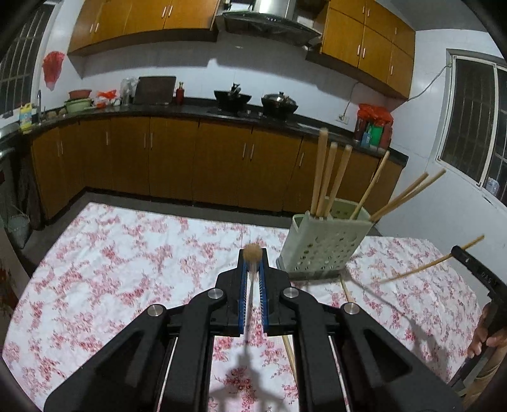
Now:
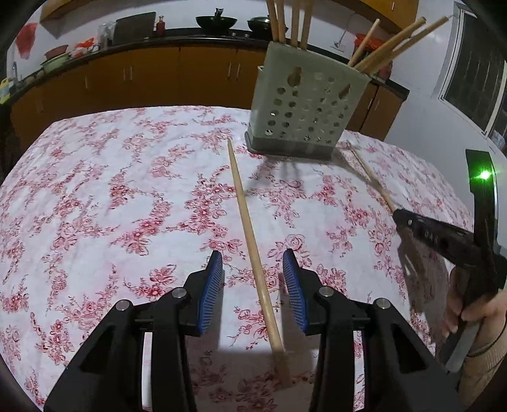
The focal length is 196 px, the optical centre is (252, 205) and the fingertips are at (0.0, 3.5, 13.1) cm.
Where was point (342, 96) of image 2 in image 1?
[350, 241]
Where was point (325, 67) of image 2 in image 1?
[341, 227]
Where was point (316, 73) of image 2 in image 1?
[335, 231]
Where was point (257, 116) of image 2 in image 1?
[291, 258]
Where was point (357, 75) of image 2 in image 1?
[364, 225]
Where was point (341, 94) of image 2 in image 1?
[350, 240]
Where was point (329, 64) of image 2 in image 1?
[344, 225]
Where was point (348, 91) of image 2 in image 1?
[355, 238]
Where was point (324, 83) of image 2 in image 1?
[340, 236]
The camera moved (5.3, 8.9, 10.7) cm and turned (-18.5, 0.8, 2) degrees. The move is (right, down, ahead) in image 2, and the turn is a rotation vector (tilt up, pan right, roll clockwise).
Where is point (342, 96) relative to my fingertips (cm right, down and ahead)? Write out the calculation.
Match in image 1: (350, 241)
Lens distortion: too large to triangulate
Depth by eye ≈ 19.8 cm
Right of the camera ≈ 11.1 cm
Down from the camera ≈ -13.6 cm
Offset = (right, down, depth) − fingertips = (11.1, -13.6, 19.8) − (0.0, 3.5, 13.1) = (11.1, -17.1, 6.7) cm
Between the fingers? no
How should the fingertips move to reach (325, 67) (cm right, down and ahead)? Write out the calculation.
Match in image 1: (341, 227)
Lens distortion: too large to triangulate
Depth by eye ≈ 16.2 cm
Right of the camera ≈ 7.8 cm
Down from the camera ≈ -15.0 cm
Offset = (right, down, depth) − fingertips = (7.8, -15.0, 16.2) − (0.0, 3.5, 13.1) = (7.8, -18.5, 3.1) cm
Between the fingers? no
